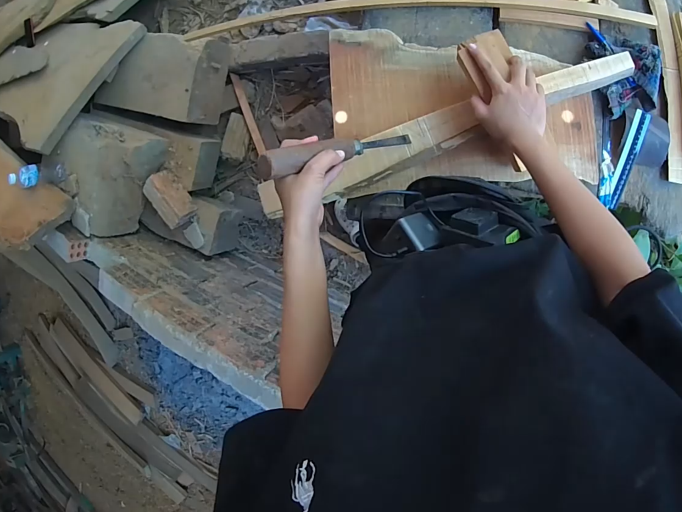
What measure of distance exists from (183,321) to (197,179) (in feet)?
1.717

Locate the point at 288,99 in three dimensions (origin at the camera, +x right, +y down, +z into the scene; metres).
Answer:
(-0.207, -0.564, 1.279)

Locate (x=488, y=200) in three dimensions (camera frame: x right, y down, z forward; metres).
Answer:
(0.162, -0.060, 0.386)

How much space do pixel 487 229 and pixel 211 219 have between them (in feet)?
3.156

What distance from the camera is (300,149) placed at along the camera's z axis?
1.309 feet

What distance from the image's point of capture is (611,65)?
1.423ft

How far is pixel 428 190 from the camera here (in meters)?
0.457

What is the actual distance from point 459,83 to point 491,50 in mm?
117

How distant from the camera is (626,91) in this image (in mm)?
464

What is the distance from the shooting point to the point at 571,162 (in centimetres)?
50.8

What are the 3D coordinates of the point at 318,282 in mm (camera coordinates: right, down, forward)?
(-24, 28, 398)

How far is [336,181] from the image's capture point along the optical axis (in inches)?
23.45

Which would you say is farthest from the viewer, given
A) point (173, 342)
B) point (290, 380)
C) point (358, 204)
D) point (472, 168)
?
point (173, 342)

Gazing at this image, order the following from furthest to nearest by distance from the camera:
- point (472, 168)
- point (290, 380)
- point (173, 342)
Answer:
1. point (173, 342)
2. point (472, 168)
3. point (290, 380)

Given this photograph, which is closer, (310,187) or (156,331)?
(310,187)

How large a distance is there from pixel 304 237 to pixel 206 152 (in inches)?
35.12

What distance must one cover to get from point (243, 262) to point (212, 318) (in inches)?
18.20

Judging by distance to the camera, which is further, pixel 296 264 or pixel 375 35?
pixel 375 35

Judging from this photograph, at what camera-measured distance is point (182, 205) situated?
109.7cm

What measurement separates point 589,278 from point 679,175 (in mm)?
438

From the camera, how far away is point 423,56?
54.5cm

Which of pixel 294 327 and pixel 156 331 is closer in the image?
pixel 294 327

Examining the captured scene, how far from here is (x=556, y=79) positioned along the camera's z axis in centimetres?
47.0
